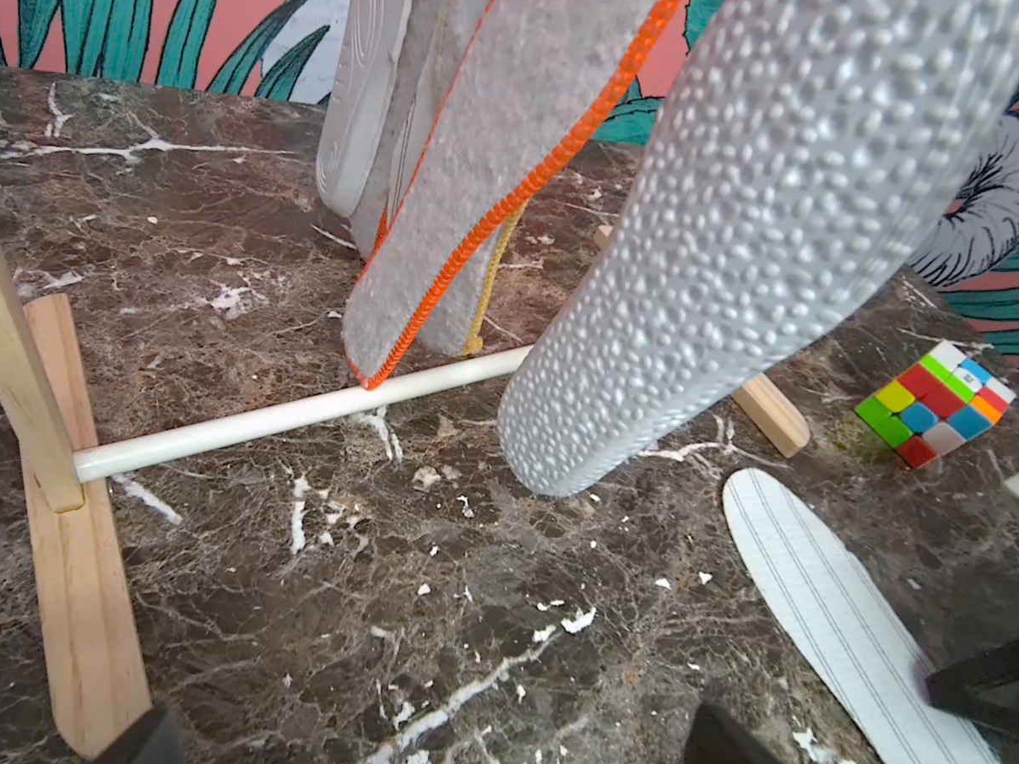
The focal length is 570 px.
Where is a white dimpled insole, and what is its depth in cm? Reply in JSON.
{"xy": [855, 64], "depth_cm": 13.1}
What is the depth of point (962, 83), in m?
0.117
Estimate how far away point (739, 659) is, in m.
0.290
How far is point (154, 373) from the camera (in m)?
0.306
